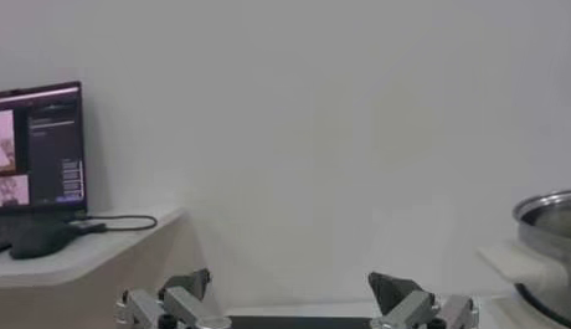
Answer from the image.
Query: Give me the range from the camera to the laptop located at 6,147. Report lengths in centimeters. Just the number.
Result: 77
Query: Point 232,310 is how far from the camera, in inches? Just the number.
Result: 30
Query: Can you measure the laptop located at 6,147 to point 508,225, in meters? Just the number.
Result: 0.94
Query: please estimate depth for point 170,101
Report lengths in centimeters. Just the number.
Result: 77
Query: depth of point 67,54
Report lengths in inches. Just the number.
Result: 31
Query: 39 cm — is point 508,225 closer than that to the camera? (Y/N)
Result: N
